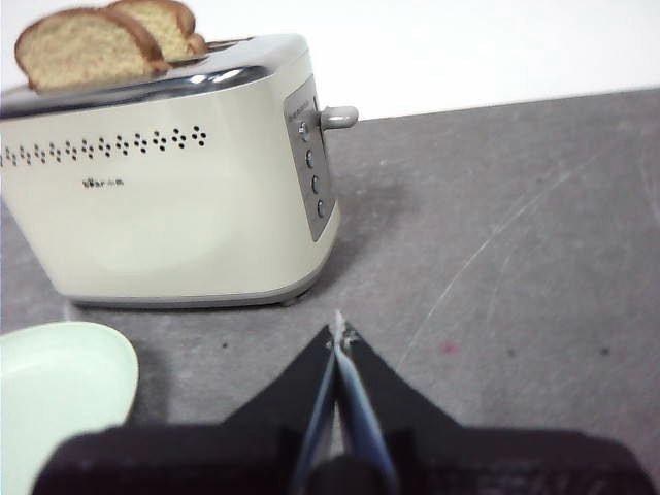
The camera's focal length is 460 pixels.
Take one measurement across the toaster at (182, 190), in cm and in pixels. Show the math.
True size ≈ 17.8 cm
Edge pixels: (174, 68), (191, 306)
Apparent size = √((191 - 174)² + (306 - 68)²) = 239 px
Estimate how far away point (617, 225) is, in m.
0.389
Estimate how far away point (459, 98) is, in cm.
72.6
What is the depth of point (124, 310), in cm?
40.3
